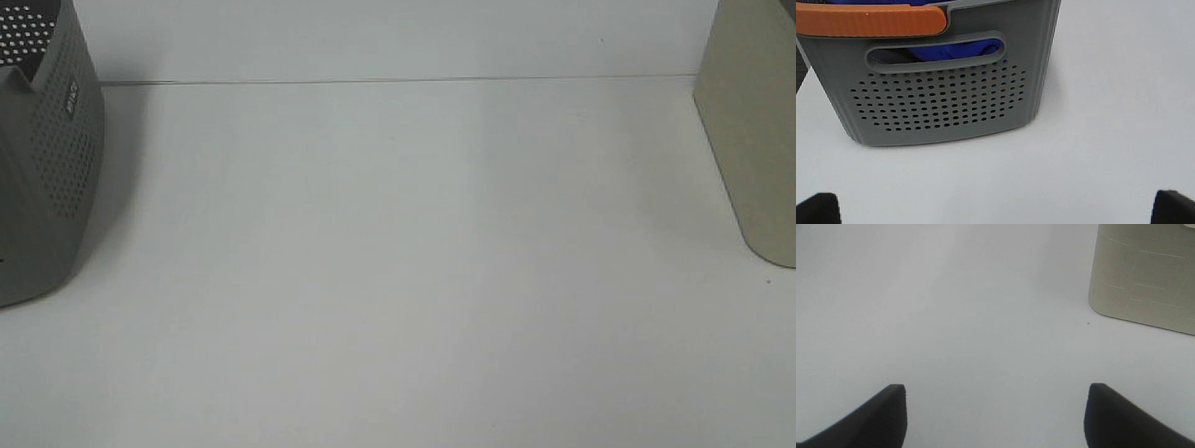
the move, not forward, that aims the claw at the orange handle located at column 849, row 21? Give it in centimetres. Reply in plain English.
You'd go 10.8 cm left and 3.6 cm up.
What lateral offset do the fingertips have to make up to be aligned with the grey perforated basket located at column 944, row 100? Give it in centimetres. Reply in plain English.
My estimate is 4.9 cm left.
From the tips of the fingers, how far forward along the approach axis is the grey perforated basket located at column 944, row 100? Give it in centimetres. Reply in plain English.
That'd be 27.3 cm.
